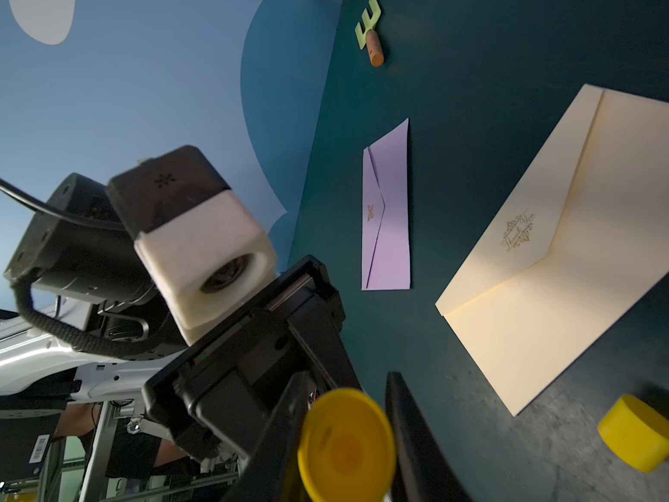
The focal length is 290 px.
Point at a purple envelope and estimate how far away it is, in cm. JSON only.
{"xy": [385, 240], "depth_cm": 40.9}
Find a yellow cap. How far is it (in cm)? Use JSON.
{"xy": [348, 445], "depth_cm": 7.6}
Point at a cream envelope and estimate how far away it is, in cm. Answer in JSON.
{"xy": [637, 176], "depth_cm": 18.6}
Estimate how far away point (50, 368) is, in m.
0.32
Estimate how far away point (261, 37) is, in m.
0.66
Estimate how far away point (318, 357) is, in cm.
14.5
